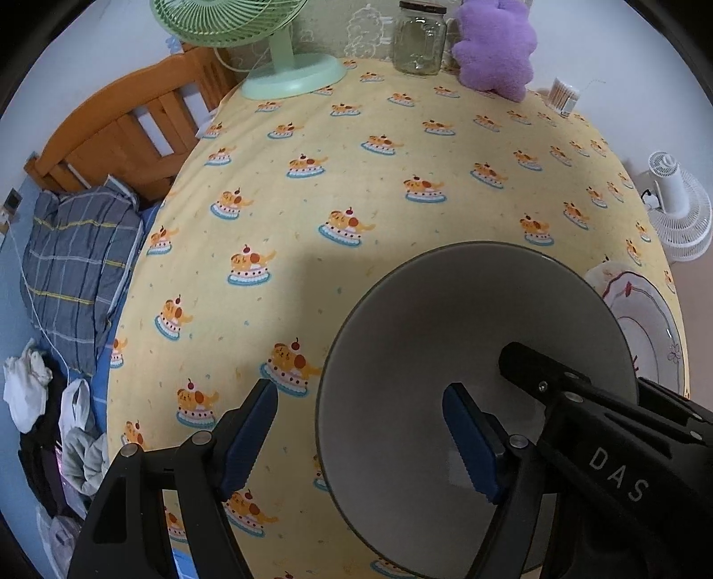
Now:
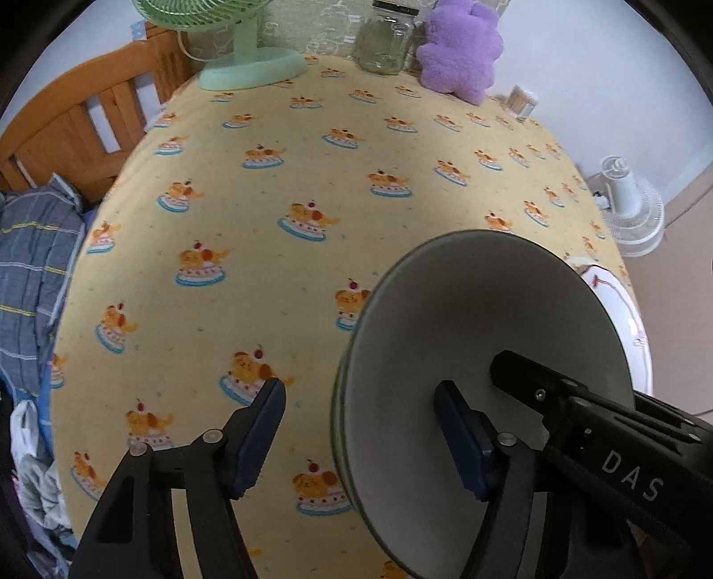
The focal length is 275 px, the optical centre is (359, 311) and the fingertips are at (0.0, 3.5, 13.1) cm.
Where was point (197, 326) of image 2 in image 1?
[244, 320]
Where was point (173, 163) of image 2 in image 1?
[223, 173]
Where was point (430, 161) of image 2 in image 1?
[466, 164]
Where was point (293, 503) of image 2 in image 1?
[311, 478]
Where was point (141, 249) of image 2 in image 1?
[196, 252]
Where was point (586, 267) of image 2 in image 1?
[619, 274]
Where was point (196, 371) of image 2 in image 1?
[241, 358]
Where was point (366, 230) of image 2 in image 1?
[400, 235]
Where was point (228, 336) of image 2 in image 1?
[271, 330]
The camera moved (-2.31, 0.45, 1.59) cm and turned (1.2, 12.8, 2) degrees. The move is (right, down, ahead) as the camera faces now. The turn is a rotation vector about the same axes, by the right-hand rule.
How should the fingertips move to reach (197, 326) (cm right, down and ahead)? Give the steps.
Same point in image 1: (244, 320)
Lens distortion: too large to triangulate
Estimated depth ≈ 15.0 cm
Right of the camera ≈ -10.1 cm
Down from the camera ≈ 1.0 cm
From the fingertips = (right, down, depth) - fingertips = (-10.1, 1.0, 15.0) - (0.0, 3.5, 13.1) = (-10.1, -2.5, 1.9) cm
Would closing now pinch that exact spot? no
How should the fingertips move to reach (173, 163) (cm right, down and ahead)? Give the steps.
Same point in image 1: (223, 173)
Lens distortion: too large to triangulate
Estimated depth ≈ 18.7 cm
Right of the camera ≈ -17.6 cm
Down from the camera ≈ -14.0 cm
From the fingertips = (right, down, depth) - fingertips = (-17.6, -14.0, 18.7) - (0.0, 3.5, 13.1) = (-17.6, -17.5, 5.6) cm
Would closing now pinch that exact spot? no
